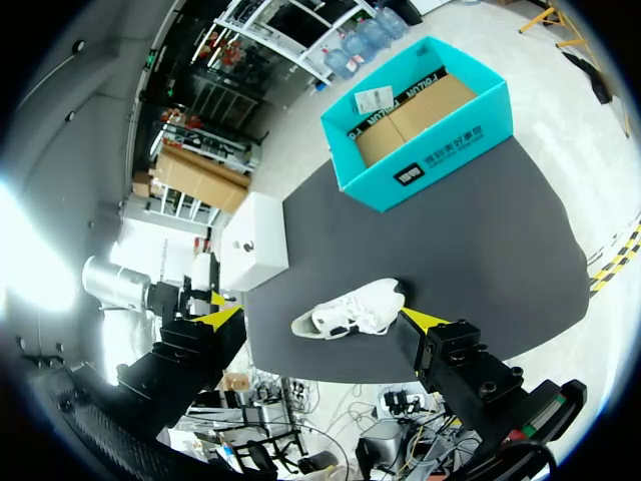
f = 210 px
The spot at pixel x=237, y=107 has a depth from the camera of 380 cm.
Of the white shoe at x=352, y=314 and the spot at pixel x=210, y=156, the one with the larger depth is the spot at pixel x=210, y=156.
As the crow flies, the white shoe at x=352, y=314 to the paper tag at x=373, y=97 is 56 cm.
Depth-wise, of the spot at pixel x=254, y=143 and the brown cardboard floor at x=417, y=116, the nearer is the brown cardboard floor at x=417, y=116.
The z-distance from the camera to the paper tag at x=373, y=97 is 48 cm.
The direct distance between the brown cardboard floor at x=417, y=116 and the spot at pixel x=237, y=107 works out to 468 cm.
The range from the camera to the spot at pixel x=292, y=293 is 72 cm.
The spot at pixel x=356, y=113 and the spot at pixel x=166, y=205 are 557 cm apart.
